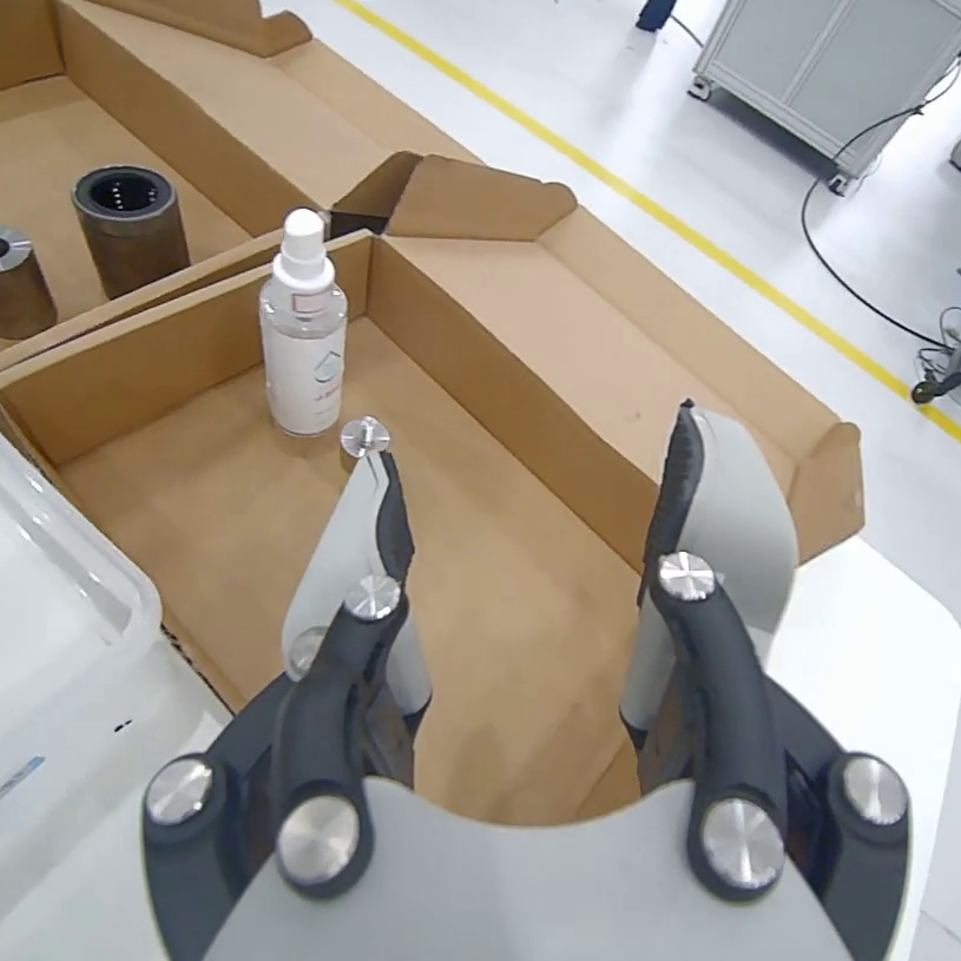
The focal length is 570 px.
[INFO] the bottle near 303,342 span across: 4.0 centimetres
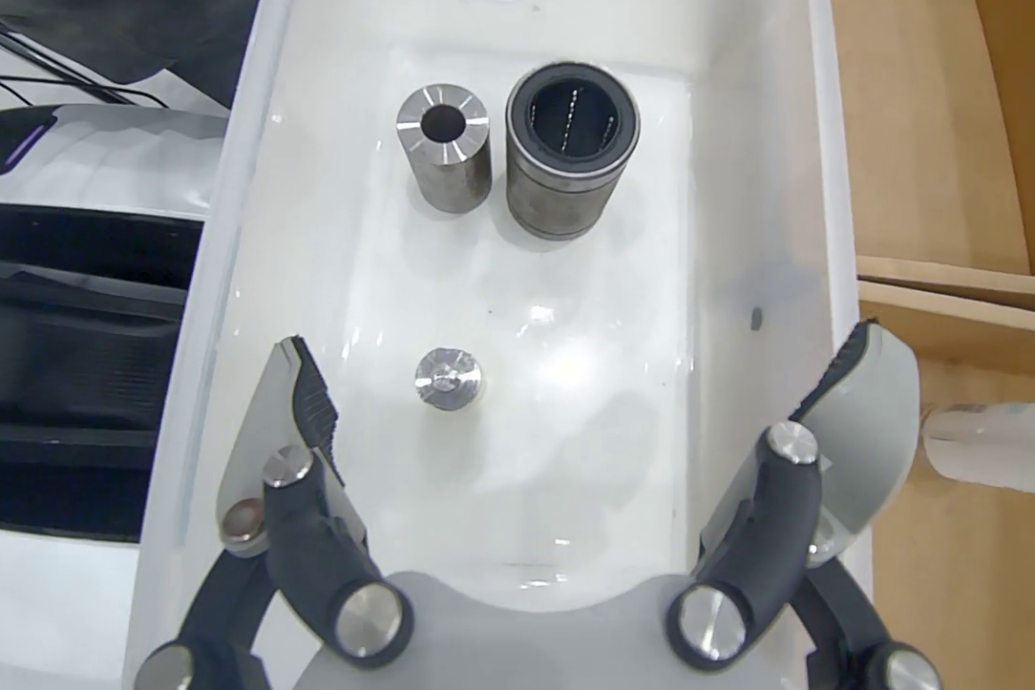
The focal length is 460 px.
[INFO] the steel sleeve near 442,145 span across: 3.6 centimetres
